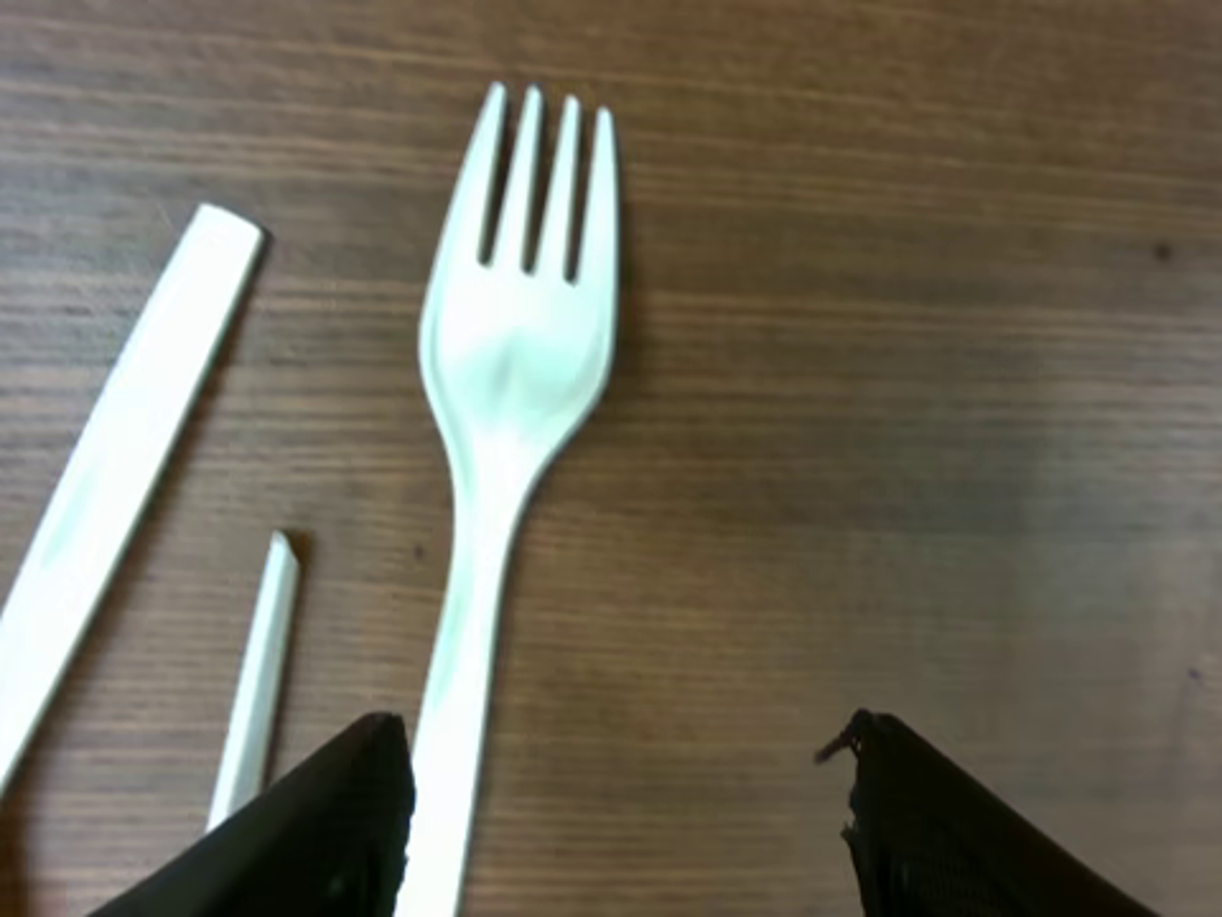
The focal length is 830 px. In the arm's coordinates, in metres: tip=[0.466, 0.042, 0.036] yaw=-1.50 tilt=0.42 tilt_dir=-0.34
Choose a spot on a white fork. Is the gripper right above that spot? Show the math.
White fork: at (515, 319)
Where the gripper would land: (583, 636)
Offset right in the image ~ -0.012 m
Offset up in the image ~ 0.053 m
Image right, in the arm's axes = (cos(yaw), sin(yaw)) = (cos(-1.50), sin(-1.50)) = (0.071, -0.997)
Image up, in the arm's axes = (-sin(yaw), cos(yaw)) = (0.997, 0.071)
Move = offset right * image right + offset up * image up = -0.012 * (0.071, -0.997) + 0.053 * (0.997, 0.071) = (0.052, 0.016) m
New position = tip + move = (0.466, 0.042) + (0.052, 0.016) = (0.518, 0.058) m
Distance to move = sqrt(0.052**2 + 0.016**2) = 0.054 m
Lined up (within 0.02 m)? 0.054 >= 0.02, so no
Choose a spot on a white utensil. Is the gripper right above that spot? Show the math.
White utensil: at (103, 492)
Where the gripper would land: (583, 636)
Offset right in the image ~ -0.074 m
Offset up in the image ~ 0.026 m
Image right, in the arm's axes = (cos(yaw), sin(yaw)) = (cos(-1.50), sin(-1.50)) = (0.071, -0.997)
Image up, in the arm's axes = (-sin(yaw), cos(yaw)) = (0.997, 0.071)
Move = offset right * image right + offset up * image up = -0.074 * (0.071, -0.997) + 0.026 * (0.997, 0.071) = (0.021, 0.076) m
New position = tip + move = (0.466, 0.042) + (0.021, 0.076) = (0.487, 0.118) m
Distance to move = sqrt(0.021**2 + 0.076**2) = 0.079 m
Lined up (within 0.02 m)? 0.079 >= 0.02, so no
